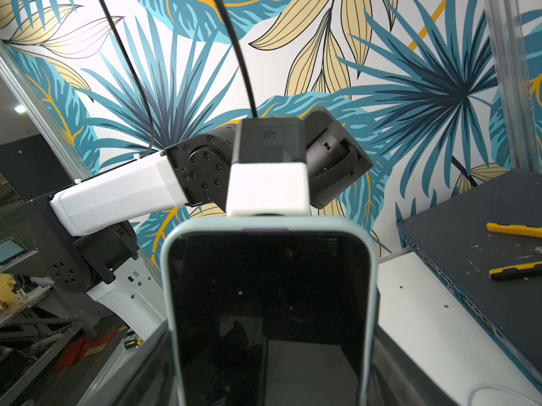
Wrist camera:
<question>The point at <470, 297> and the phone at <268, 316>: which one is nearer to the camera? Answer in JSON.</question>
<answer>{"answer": "phone at <268, 316>"}</answer>
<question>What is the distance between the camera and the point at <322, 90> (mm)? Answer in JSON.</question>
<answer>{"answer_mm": 523}</answer>
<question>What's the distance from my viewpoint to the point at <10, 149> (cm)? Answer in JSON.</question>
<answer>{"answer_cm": 61.0}</answer>
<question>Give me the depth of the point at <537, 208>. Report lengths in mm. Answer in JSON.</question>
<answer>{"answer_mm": 432}</answer>
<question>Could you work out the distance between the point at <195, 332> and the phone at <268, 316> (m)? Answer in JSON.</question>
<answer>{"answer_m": 0.028}</answer>
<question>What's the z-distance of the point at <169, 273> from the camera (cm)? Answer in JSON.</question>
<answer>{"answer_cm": 7.6}</answer>
